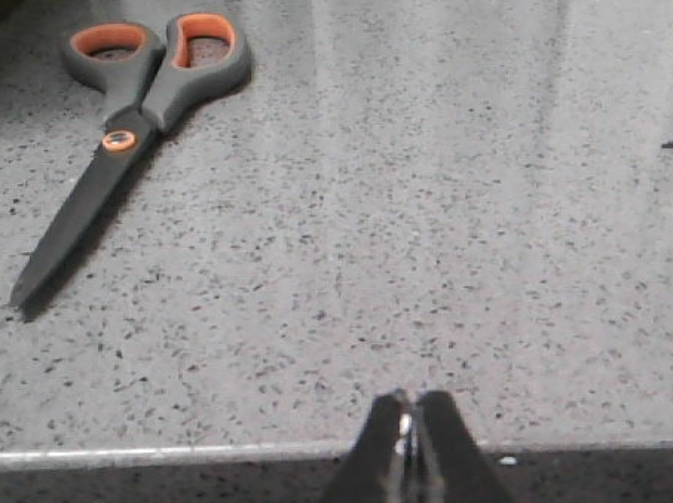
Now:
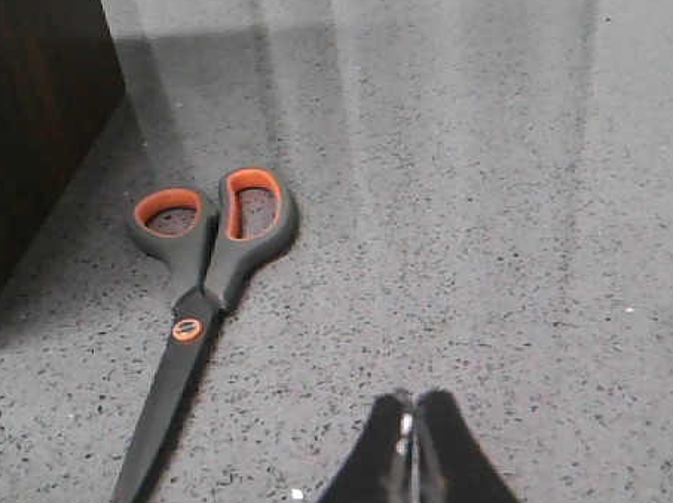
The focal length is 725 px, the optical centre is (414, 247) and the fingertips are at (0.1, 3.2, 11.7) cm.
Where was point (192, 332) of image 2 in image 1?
[124, 142]
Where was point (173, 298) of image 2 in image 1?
[106, 116]
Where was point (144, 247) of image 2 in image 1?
[79, 75]
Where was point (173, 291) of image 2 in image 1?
[106, 111]
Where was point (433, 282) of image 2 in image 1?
[397, 125]
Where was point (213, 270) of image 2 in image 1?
[153, 93]
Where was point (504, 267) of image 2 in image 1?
[475, 117]
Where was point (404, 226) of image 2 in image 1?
[370, 78]
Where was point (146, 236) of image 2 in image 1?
[82, 61]
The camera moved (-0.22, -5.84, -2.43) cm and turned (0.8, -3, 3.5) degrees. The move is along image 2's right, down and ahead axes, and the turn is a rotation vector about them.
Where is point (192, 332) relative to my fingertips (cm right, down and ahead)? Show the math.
Same point in image 1: (124, 142)
Lens distortion: small
With the camera's turn undone = (124, 142) rotated by (-0.8, 3, -3.5) degrees = (162, 171)
Parallax in y = 171 - 332 = -161 px
Pixels from centre = 171 - 247 = -76 px
Depth = (focal length * move down - pixels from centre * move ahead) / parallax = (725 * (-5.84) - (-76) * (-2.43)) / (-161) = (-4234 - 184.68) / (-161) = -4418.68 / (-161) = 27.4 cm
Right of the camera = (x - centre x) * depth / focal length = (192 - 414) * 27.4 / 725 = -8.4 cm
Down from the camera = (y - centre y) * depth / focal length = (332 - 247) * 27.4 / 725 = 3.2 cm
Offset = (right, down, depth) - fingertips = (-8.4, 3.2, 27.4) - (0.1, 3.2, 11.7) = (-8.5, 0.0, 15.7) cm
Between the fingers? no
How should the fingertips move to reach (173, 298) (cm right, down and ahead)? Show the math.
Same point in image 1: (106, 116)
Lens distortion: small
With the camera's turn undone = (106, 116) rotated by (-0.8, 3, -3.5) degrees = (144, 146)
Parallax in y = 146 - 298 = -152 px
Pixels from centre = 146 - 247 = -101 px
Depth = (focal length * move down - pixels from centre * move ahead) / parallax = (725 * (-5.84) - (-101) * (-2.43)) / (-152) = (-4234 - 245.43) / (-152) = -4479.43 / (-152) = 29.5 cm
Right of the camera = (x - centre x) * depth / focal length = (173 - 414) * 29.5 / 725 = -9.8 cm
Down from the camera = (y - centre y) * depth / focal length = (298 - 247) * 29.5 / 725 = 2.1 cm
Offset = (right, down, depth) - fingertips = (-9.8, 2.1, 29.5) - (0.1, 3.2, 11.7) = (-9.9, -1.1, 17.8) cm
Between the fingers? no
